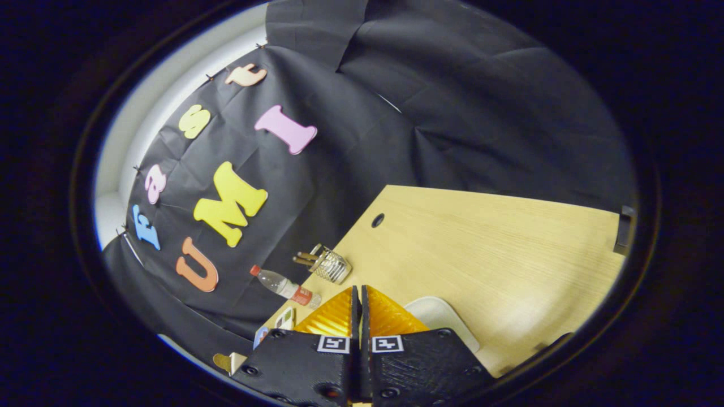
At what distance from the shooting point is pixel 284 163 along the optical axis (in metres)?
0.730

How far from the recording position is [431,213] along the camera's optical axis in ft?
1.317

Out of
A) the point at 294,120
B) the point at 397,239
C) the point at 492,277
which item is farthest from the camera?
the point at 294,120

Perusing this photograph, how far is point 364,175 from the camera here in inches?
33.15

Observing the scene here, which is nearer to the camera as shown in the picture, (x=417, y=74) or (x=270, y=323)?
(x=417, y=74)

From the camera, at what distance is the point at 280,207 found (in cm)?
74.8

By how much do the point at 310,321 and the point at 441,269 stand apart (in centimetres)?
24.7

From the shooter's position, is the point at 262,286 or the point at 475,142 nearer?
the point at 475,142

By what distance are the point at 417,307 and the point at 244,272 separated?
0.863 meters

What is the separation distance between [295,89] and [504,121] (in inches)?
36.01

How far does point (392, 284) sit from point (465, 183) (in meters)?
0.802

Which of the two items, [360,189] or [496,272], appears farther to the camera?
[360,189]

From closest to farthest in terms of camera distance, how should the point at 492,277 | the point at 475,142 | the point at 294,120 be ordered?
the point at 492,277 → the point at 475,142 → the point at 294,120

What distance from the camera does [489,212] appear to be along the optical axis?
0.870ft

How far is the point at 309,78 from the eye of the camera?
644 millimetres

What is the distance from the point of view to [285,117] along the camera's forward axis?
689 millimetres

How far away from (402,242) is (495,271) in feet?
0.798

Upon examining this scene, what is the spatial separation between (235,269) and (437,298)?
925 millimetres

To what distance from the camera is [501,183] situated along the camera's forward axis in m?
0.697

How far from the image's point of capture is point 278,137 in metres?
0.702

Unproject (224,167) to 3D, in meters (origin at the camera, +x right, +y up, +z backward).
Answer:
(-0.678, 0.213, -0.643)

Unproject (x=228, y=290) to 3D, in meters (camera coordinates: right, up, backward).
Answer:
(-0.754, -0.525, -0.657)

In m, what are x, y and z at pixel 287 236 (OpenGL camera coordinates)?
(-0.366, -0.159, -0.765)
